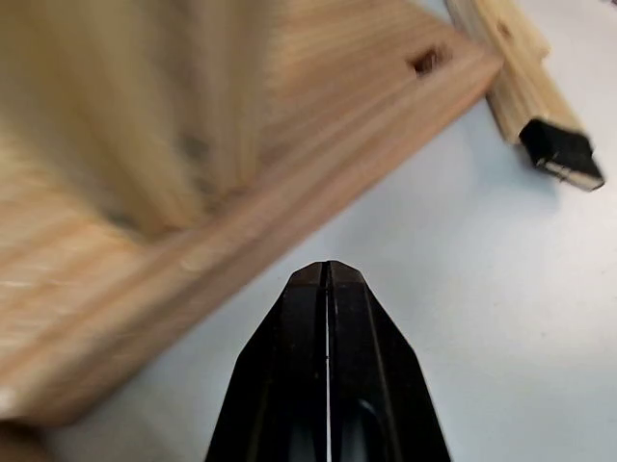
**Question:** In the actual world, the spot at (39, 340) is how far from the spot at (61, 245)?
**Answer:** Close to 3.3 cm.

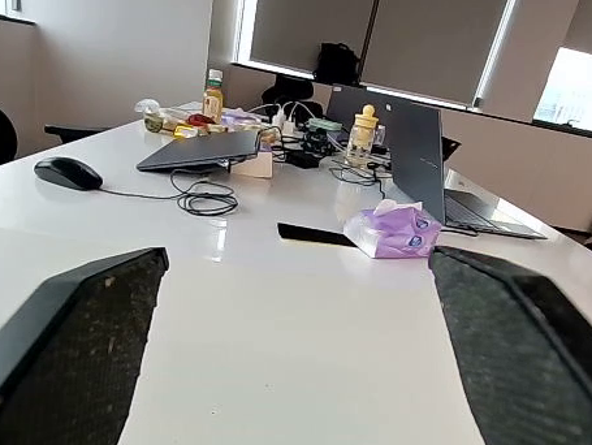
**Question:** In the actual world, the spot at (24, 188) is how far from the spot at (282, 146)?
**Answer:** Close to 79.8 cm.

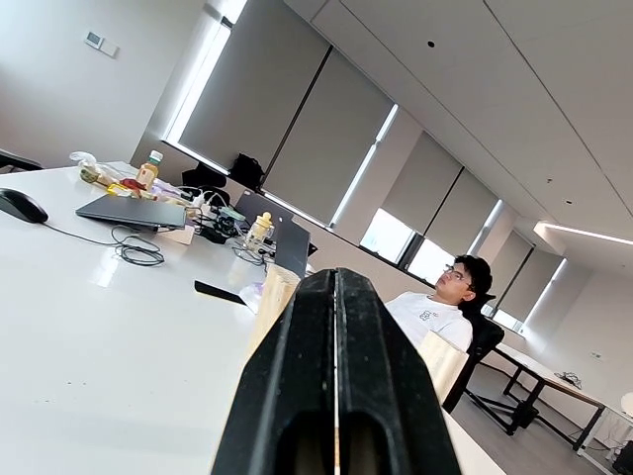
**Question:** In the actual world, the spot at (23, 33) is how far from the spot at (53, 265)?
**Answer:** Close to 216.3 cm.

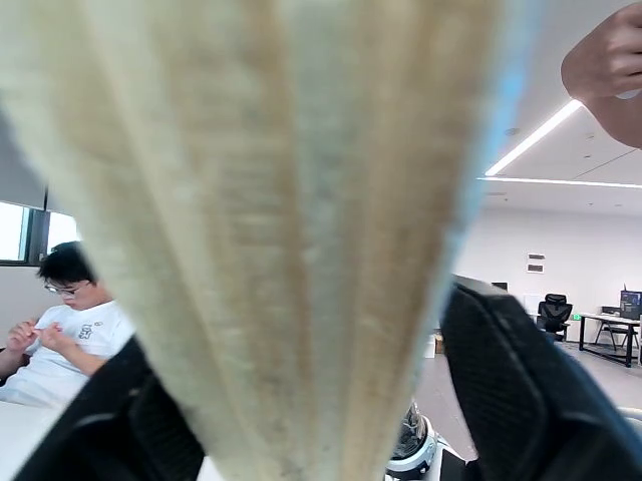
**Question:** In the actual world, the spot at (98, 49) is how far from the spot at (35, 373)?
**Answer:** Close to 140.4 cm.

